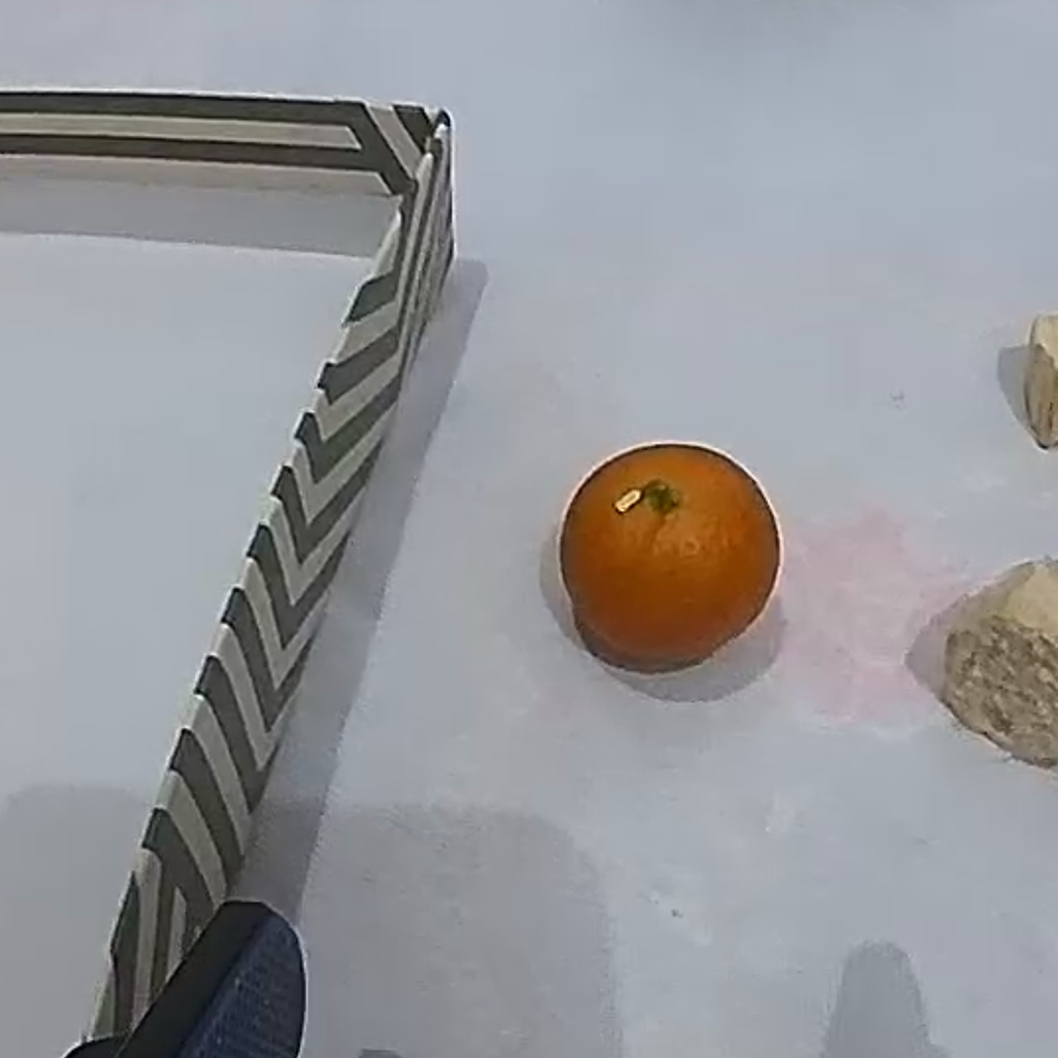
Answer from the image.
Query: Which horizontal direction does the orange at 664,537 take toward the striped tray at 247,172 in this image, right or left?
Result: Left
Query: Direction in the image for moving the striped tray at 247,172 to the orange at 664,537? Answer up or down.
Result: Down
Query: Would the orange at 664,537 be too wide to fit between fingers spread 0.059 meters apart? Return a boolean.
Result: False
